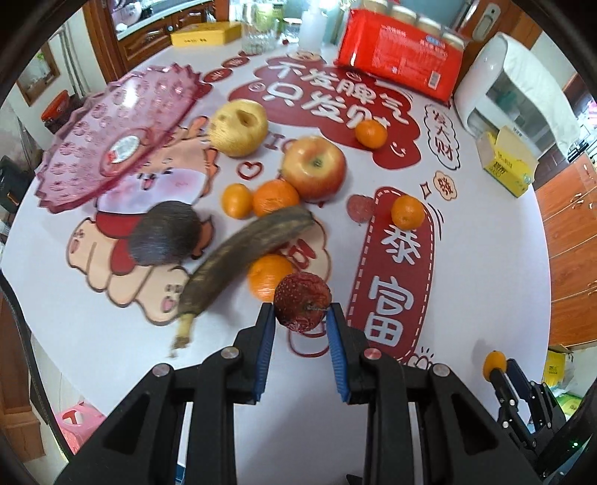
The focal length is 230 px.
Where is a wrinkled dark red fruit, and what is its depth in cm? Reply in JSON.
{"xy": [303, 301], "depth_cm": 11.8}
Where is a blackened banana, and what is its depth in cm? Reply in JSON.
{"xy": [246, 254], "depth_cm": 18.8}
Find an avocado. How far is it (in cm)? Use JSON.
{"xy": [166, 232], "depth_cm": 16.9}
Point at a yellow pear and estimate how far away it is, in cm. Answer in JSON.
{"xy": [238, 126], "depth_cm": 21.2}
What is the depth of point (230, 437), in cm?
4.5
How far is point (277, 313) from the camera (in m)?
0.122
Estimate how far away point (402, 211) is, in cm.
22.9
